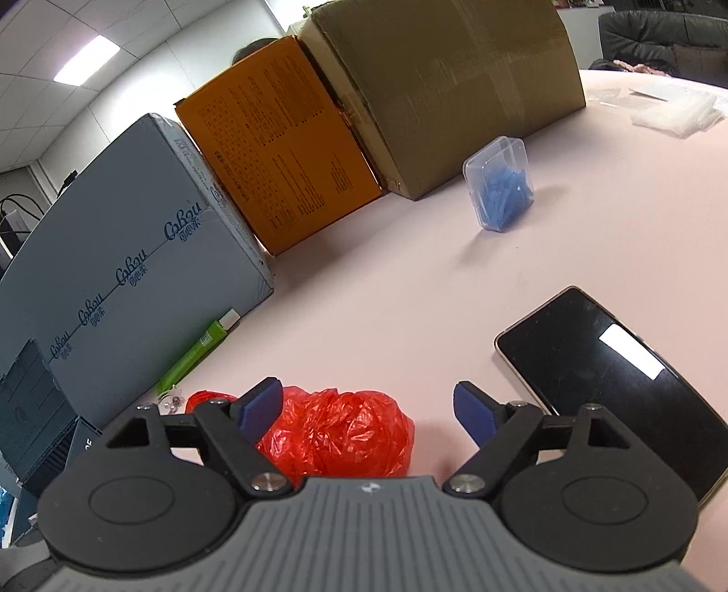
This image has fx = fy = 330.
point-to-point distance the surface at [351, 288]–the black phone seen at [605, 378] ... 25.3 cm
estimated 3D distance, the surface at [362, 171] to the surface at [577, 337] ... 39.8 cm
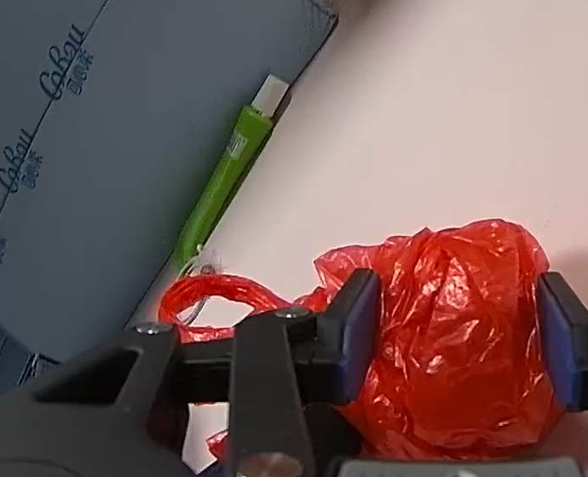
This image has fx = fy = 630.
point-to-point distance the surface at [285, 8]–the red bag seen at [458, 334] ... 31.5 cm
estimated 3D distance, the surface at [499, 297] to the surface at [122, 155] ... 36.0 cm
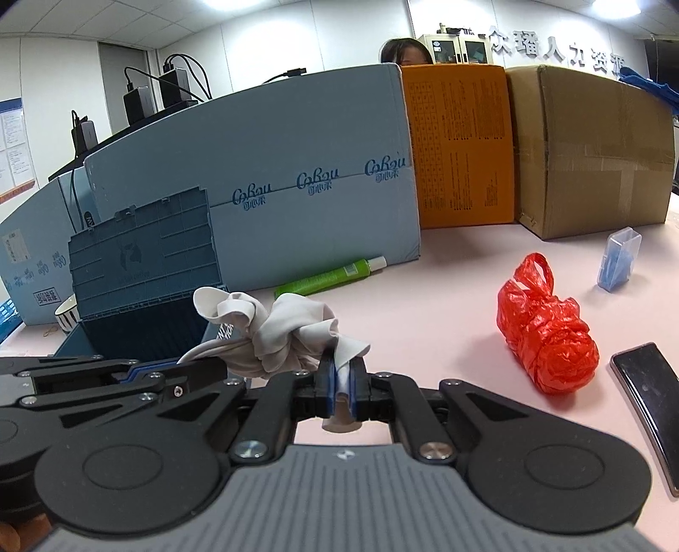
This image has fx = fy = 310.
point-to-point distance the green tube seen at [329, 276]–the red plastic bag seen at [548, 327] ... 28.8 cm
estimated 3D distance, the cloth seen at [293, 331] to the surface at [568, 325] ... 21.0 cm
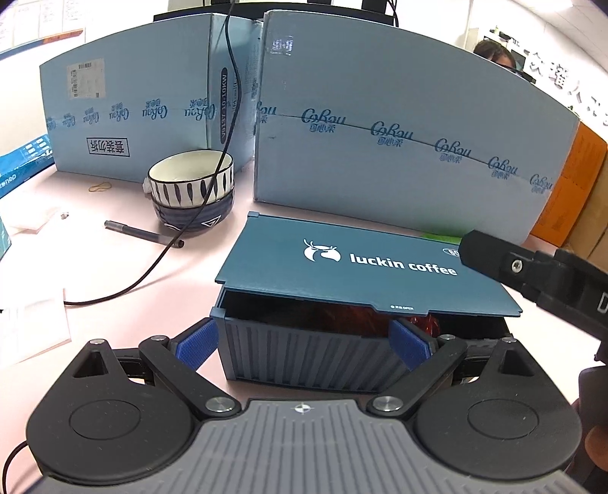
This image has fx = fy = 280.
point-to-point distance the dark blue container-shaped box seen at [312, 353]–the black pen seen at [143, 234] ... 28.4 cm
estimated 3D distance, the surface at [121, 107] to the surface at [263, 103] ... 25.6 cm
